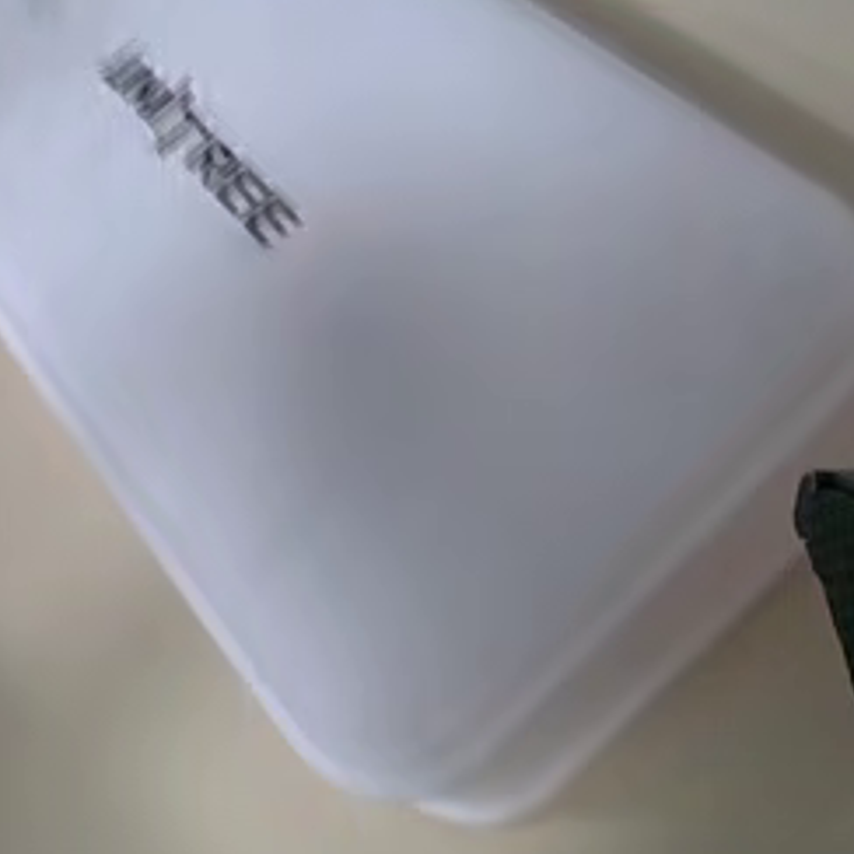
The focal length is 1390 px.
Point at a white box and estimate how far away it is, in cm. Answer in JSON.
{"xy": [449, 348], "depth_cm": 15.1}
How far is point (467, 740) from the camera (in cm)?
13.5
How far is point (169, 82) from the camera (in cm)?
19.6
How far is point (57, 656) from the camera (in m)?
0.206
